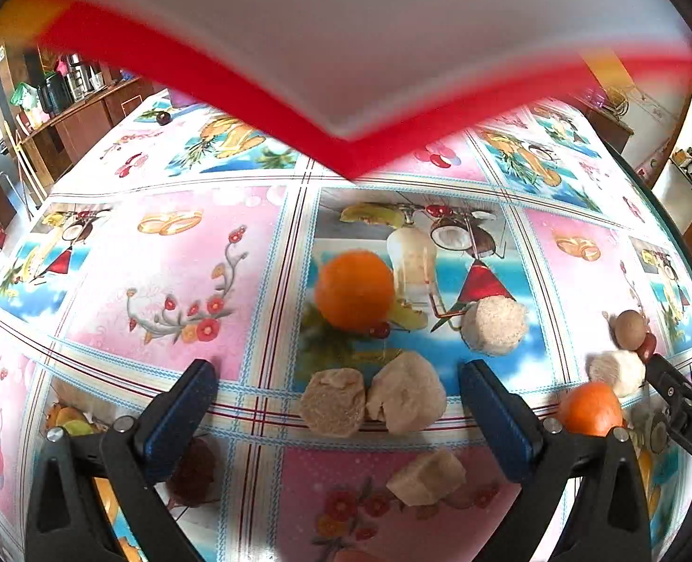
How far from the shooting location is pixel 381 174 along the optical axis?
7.49 inches

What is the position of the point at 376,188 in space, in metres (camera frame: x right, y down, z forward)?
(0.020, -0.060, 0.180)

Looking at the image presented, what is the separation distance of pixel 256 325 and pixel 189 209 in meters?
0.10

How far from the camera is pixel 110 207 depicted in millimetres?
175

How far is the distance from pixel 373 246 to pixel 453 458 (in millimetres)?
108

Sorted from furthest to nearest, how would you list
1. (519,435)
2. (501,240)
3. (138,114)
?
1. (138,114)
2. (501,240)
3. (519,435)

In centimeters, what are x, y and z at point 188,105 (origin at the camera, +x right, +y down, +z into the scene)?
(-21.6, -24.5, 30.3)

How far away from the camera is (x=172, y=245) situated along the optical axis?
149 millimetres

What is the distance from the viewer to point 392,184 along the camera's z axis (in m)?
0.18

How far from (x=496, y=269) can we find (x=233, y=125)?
26.6 cm

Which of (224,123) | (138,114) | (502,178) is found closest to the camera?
(502,178)

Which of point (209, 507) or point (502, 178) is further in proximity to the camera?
point (502, 178)

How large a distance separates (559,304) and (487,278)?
0.05m

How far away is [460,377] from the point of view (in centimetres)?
10.9

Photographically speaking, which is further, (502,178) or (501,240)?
(502,178)

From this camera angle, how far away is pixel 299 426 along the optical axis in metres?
0.10

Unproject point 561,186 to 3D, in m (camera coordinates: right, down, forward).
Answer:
(0.206, -0.090, 0.208)

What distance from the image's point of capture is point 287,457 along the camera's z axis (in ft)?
0.30

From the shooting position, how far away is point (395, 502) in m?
0.08

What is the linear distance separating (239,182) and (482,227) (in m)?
0.16

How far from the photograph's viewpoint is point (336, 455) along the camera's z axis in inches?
3.63

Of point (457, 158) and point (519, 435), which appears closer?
point (519, 435)

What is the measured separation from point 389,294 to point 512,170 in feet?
0.62
